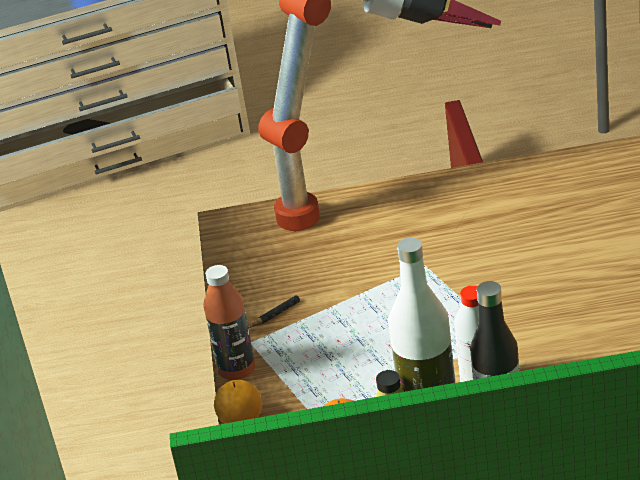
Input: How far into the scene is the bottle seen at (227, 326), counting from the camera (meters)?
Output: 2.20
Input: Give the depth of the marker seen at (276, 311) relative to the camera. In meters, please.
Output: 2.35
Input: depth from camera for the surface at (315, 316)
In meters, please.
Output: 2.35
